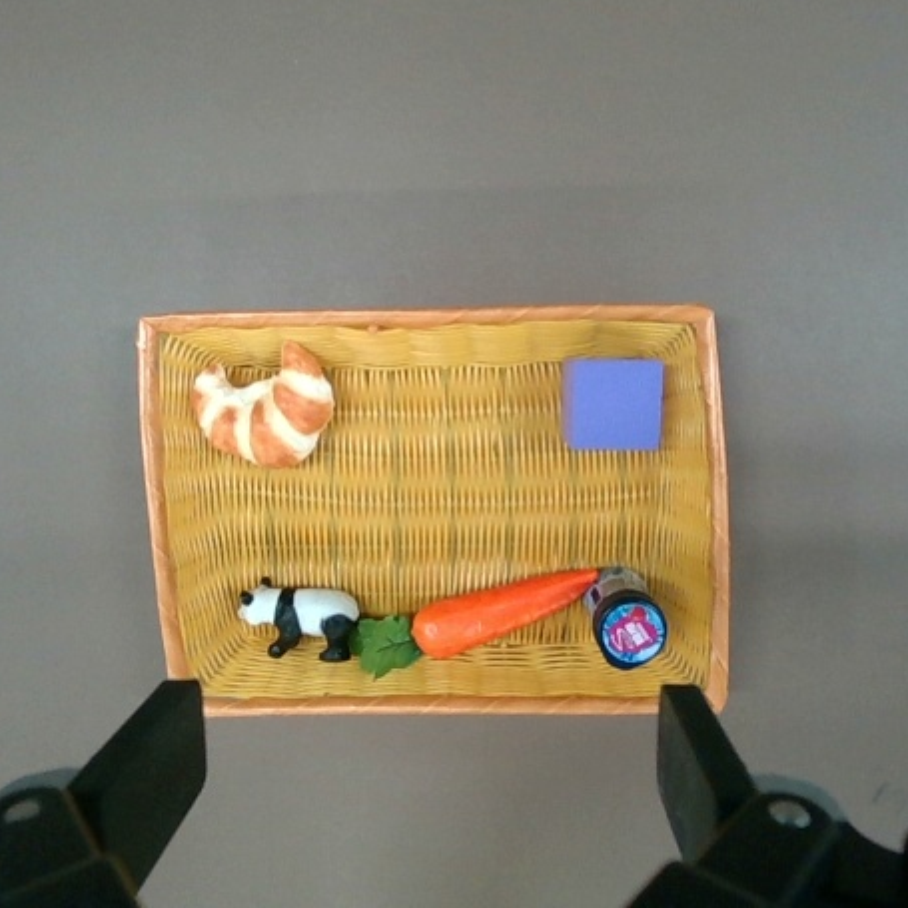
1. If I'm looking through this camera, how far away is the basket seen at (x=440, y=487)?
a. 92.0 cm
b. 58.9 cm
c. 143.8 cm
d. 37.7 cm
b
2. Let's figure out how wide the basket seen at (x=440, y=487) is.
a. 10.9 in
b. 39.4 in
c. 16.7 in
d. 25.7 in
a
